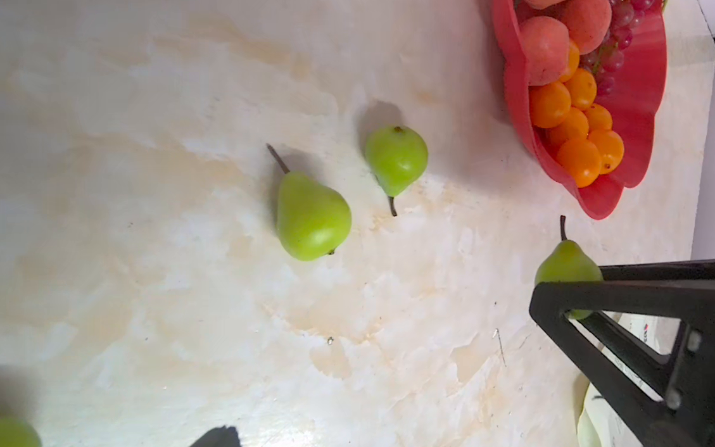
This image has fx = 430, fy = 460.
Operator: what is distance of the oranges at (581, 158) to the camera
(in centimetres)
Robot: about 27.6 centimeters
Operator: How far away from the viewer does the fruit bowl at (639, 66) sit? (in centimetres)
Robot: about 34.1 centimeters
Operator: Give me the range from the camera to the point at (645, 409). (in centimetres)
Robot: about 13.9 centimeters
